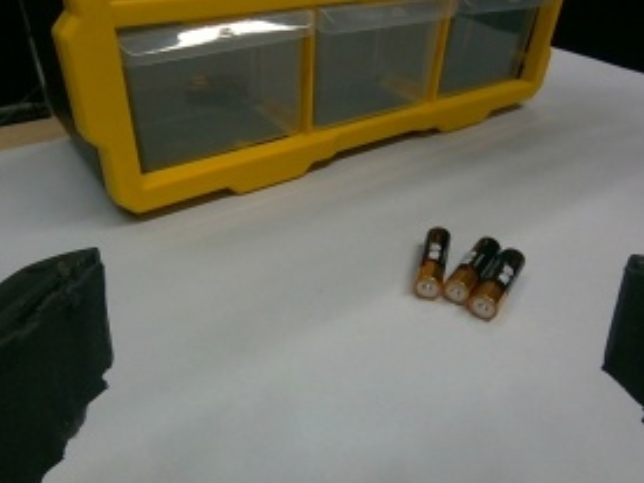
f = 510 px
Estimate depth: pixel (243, 43). Tell me briefly. -> The z-distance from the camera to pixel (243, 43) is 11.0in.
How far is pixel (255, 262) from me, looking through this camera? Tell me briefly. -> In camera coordinates, pixel (255, 262) has a depth of 10.8in.
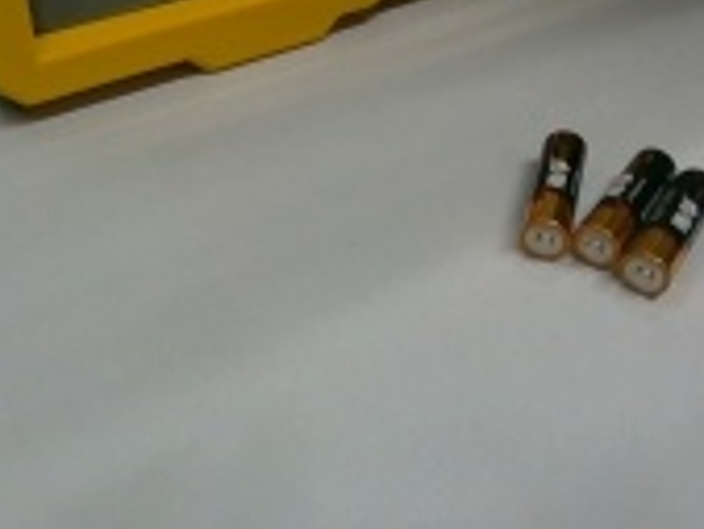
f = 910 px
Estimate depth: pixel (435, 351). Tell me briefly. -> The z-distance from the camera to pixel (435, 351) is 9.2in.
How far is pixel (572, 181) from me, looking through this camera? Tell me briefly. -> In camera coordinates, pixel (572, 181) has a depth of 10.6in.
